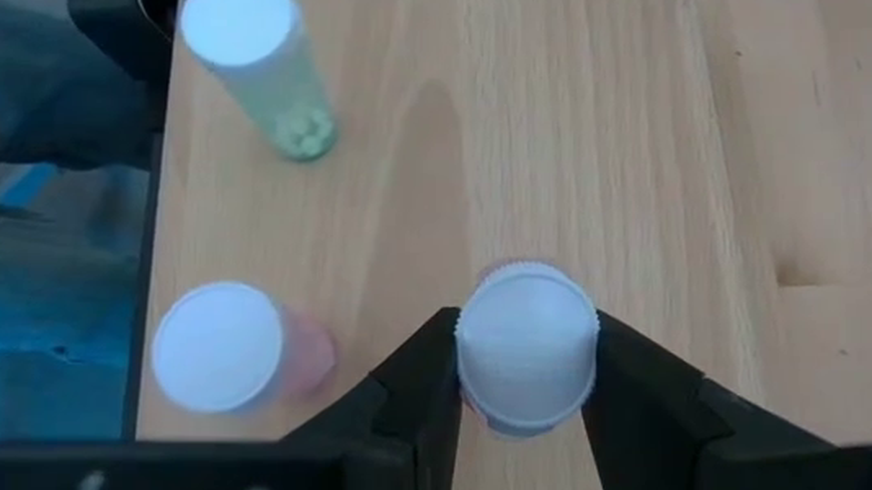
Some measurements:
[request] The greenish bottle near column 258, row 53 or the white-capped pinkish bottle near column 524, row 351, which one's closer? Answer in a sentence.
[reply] The white-capped pinkish bottle near column 524, row 351 and the greenish bottle near column 258, row 53 differ in depth, and the closer of them is the white-capped pinkish bottle.
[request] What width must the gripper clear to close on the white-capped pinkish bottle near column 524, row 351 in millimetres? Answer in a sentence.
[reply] The true width of the white-capped pinkish bottle near column 524, row 351 is 24 mm.
